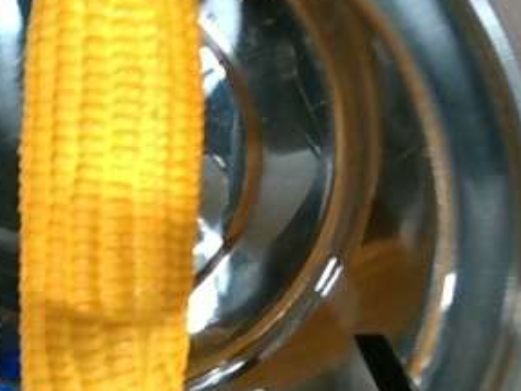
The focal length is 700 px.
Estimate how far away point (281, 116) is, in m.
0.260
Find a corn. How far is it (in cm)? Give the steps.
Position in the image: (111, 133)
Endpoints: (21, 202), (196, 212)
Size in pixels = √((196 − 21)² + (212 − 202)²) = 175 px
Physical size ≈ 4.7 cm
Distance = focal length × physical size / size in pixels = 700 × 4.7 / 175 = 18.8 cm
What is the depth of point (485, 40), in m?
0.144
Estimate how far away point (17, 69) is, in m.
0.260
